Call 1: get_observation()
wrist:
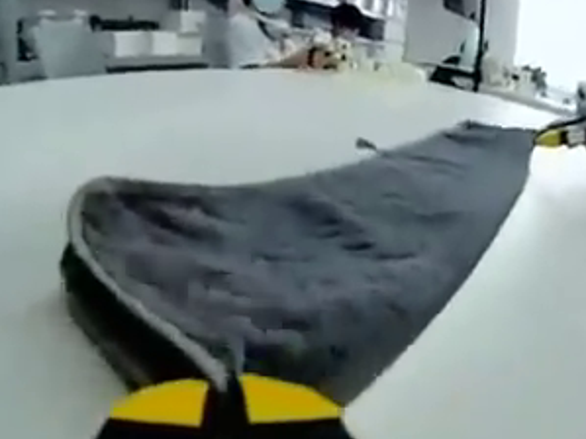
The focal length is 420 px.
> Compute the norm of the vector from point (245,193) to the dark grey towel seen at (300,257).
73 millimetres.
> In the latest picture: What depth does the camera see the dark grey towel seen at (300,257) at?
238 millimetres.
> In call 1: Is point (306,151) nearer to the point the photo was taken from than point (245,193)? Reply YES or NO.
NO.
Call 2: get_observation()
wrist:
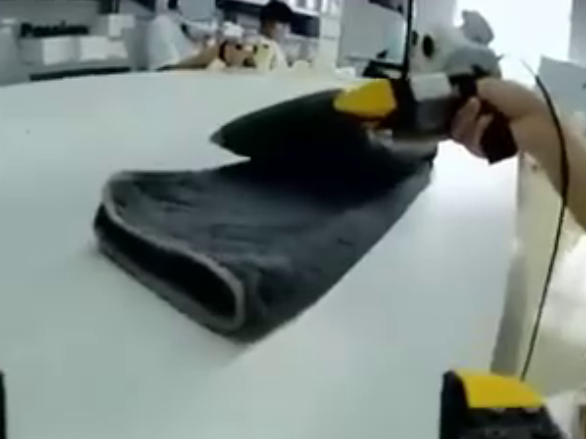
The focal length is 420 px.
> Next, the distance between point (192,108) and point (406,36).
1846 millimetres.
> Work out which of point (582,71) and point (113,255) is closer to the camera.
Point (113,255).
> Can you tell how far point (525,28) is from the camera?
4671 millimetres.
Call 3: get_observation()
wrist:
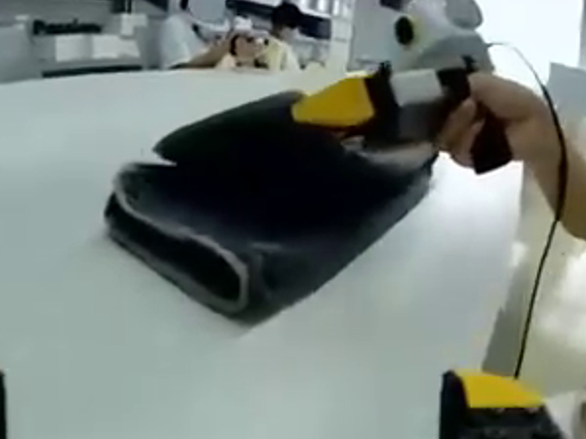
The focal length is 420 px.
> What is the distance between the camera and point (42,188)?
330 millimetres.
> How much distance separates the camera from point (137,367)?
175 millimetres.
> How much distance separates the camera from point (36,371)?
154 millimetres.
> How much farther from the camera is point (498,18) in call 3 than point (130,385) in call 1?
4724 millimetres.
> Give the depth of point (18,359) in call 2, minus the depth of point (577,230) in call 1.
-208 millimetres.
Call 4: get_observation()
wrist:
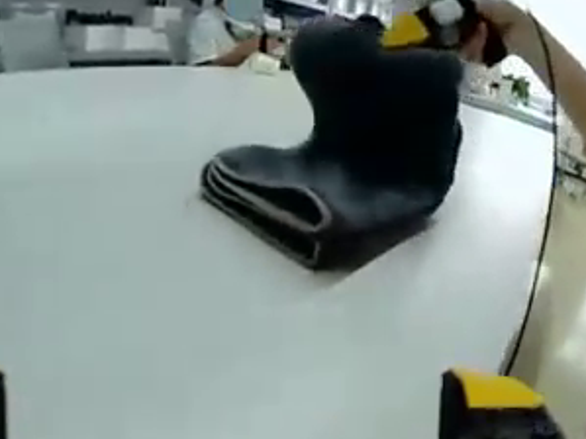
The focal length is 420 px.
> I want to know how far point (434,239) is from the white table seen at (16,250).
338 millimetres.
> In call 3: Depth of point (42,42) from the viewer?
1989 millimetres.
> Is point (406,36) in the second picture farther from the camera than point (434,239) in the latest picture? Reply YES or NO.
YES.
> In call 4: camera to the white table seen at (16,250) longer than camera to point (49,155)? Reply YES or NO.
NO.
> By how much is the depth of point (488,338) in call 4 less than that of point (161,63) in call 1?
2062 millimetres.
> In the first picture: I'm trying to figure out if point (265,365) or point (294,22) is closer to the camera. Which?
Point (265,365).
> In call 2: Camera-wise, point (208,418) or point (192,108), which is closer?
Point (208,418).
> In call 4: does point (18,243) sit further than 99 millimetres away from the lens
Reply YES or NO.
YES.
